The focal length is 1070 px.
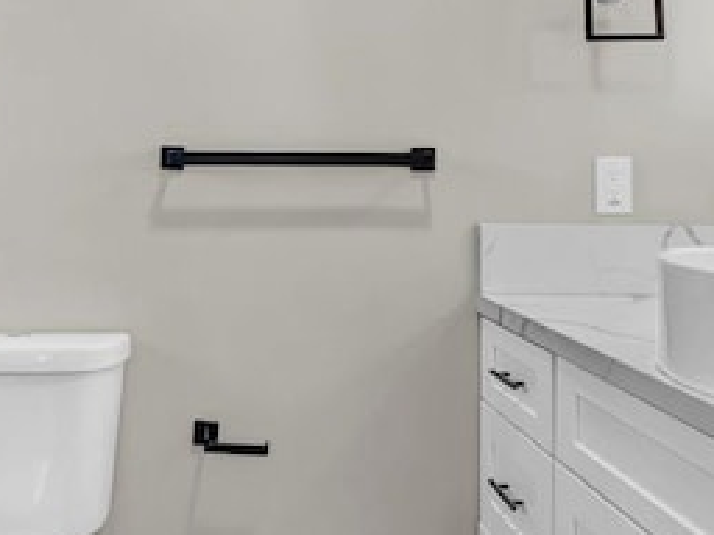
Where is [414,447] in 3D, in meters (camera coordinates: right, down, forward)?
(0.11, 0.37, 2.33)

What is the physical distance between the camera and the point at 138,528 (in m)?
2.25

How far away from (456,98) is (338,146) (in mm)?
263

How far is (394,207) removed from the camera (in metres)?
2.27

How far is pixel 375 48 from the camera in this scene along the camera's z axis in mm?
2229

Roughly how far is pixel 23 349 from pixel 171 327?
33 centimetres

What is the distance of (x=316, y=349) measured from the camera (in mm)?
2276

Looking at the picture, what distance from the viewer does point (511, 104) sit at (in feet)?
7.50

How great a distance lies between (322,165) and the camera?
7.24 ft

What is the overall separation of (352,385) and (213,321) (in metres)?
0.32

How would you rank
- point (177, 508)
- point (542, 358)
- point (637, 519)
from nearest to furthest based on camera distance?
point (637, 519) < point (542, 358) < point (177, 508)

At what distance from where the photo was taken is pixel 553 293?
231 centimetres

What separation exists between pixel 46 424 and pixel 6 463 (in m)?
0.10

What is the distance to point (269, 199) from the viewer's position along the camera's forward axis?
7.28 ft

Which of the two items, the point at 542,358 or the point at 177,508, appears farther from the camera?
the point at 177,508

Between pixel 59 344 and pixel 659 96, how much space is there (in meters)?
1.33

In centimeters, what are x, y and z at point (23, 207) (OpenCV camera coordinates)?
(-69, -12, 214)

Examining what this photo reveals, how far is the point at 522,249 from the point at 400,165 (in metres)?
0.31

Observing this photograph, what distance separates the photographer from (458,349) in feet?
7.65

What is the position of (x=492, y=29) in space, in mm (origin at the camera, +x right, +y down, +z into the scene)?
(276, -497, 2261)

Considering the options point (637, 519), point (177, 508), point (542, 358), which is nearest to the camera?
point (637, 519)

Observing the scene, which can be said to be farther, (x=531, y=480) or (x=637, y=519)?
(x=531, y=480)
